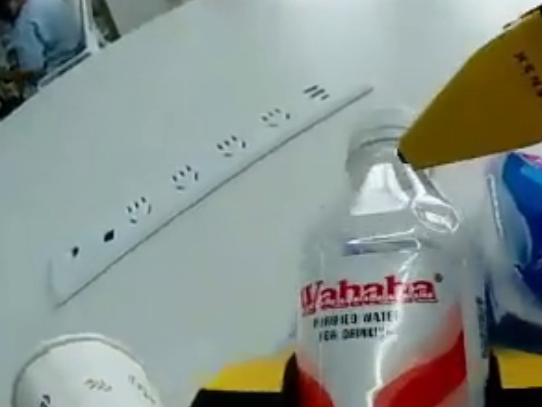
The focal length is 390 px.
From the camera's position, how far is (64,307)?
23.8 centimetres

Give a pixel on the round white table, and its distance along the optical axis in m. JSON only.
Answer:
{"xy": [192, 67], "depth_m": 0.444}

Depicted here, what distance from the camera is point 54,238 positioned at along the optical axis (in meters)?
0.29

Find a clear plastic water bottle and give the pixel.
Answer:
(390, 383)

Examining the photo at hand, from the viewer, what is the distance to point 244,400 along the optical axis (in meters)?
0.09

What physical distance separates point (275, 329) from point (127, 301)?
100 mm

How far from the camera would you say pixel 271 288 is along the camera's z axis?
0.20 metres

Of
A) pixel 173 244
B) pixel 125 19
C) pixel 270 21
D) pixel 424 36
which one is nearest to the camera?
pixel 173 244

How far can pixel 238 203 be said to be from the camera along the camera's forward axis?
25.1 cm

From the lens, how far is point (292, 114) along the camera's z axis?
1.002 ft

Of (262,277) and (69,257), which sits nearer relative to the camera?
(262,277)

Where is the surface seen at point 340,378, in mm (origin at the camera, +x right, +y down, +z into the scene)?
(14, 40, 84)

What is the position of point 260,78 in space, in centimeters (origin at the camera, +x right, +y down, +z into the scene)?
(-1.3, -11.9, 36.8)

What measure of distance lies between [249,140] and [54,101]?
1.523ft

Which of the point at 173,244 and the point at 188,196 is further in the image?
the point at 188,196

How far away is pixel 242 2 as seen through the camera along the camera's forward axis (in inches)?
24.13

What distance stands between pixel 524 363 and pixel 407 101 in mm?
233

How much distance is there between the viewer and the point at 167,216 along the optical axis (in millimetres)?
265

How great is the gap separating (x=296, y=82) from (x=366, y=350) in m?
0.29
